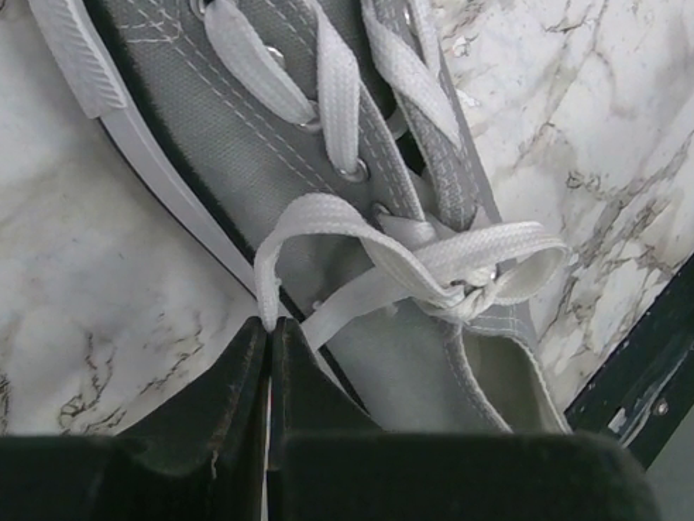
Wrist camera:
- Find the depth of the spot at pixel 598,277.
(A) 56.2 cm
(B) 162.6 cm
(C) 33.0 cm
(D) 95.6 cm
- (C)
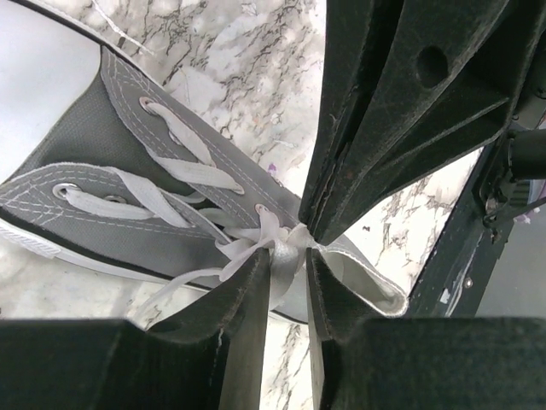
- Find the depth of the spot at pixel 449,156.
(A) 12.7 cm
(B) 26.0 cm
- (A)
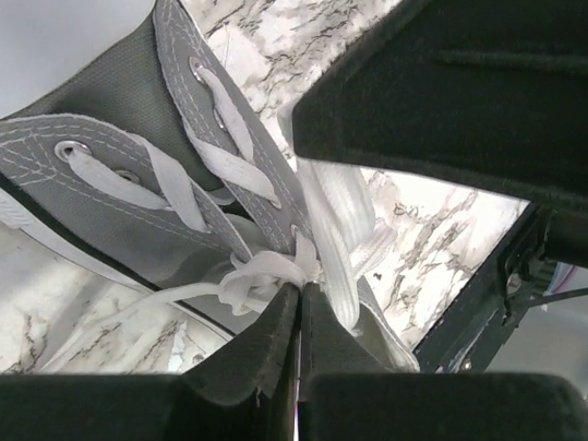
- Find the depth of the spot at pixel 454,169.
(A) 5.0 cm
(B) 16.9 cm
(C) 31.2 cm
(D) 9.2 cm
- (D)
